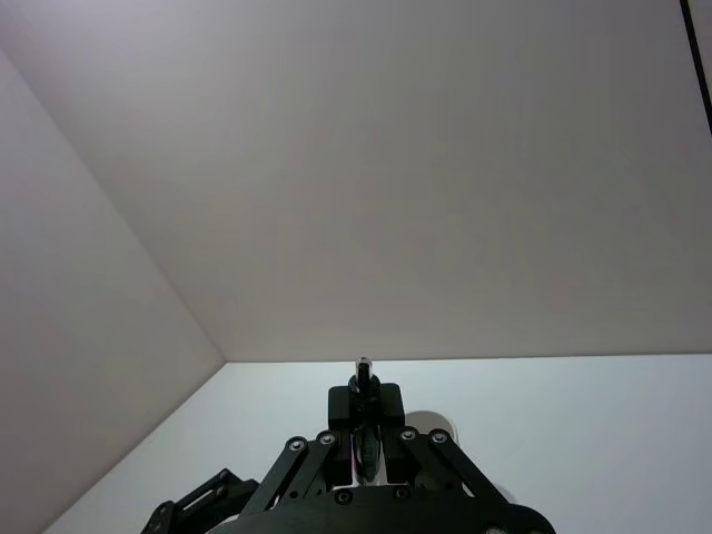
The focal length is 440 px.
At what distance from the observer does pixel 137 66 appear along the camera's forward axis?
0.642 meters

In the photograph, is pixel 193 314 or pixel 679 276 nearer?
pixel 679 276

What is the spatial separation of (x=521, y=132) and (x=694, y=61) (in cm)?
13.3

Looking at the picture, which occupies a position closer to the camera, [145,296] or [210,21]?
[210,21]

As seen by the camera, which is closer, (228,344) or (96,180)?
(96,180)

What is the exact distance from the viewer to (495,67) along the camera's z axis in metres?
0.393

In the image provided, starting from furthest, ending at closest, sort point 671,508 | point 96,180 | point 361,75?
point 96,180 > point 361,75 > point 671,508

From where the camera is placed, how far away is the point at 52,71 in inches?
30.03

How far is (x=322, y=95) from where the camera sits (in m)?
0.507

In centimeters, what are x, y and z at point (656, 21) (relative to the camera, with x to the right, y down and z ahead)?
(22.2, -17.9, 31.7)

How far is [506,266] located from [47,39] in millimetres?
809

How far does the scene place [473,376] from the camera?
0.580m

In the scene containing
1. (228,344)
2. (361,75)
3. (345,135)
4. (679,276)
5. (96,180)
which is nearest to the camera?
(679,276)

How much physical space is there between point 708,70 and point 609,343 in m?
0.283

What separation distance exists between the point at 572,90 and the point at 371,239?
296 mm

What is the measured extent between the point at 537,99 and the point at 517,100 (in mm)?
18

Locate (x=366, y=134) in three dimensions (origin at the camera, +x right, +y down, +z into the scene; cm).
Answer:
(1.6, -15.4, 50.5)

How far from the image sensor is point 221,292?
872 mm

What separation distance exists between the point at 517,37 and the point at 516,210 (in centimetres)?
16.5

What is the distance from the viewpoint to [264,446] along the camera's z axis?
2.188 ft

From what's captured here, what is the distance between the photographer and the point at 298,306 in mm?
761

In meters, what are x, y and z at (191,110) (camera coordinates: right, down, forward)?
(-0.234, -0.228, 0.633)

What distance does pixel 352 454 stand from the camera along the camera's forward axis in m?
0.154
